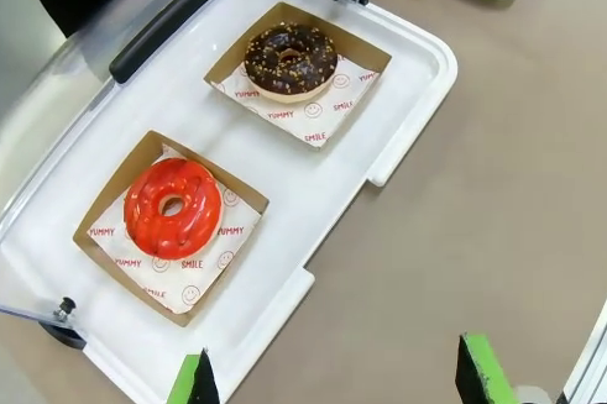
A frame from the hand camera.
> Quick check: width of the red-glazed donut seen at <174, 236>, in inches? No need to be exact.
4 in
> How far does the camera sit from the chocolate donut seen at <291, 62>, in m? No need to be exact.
0.41 m
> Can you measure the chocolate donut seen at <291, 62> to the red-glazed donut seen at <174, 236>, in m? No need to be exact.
0.20 m
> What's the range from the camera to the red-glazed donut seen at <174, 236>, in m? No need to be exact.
0.36 m
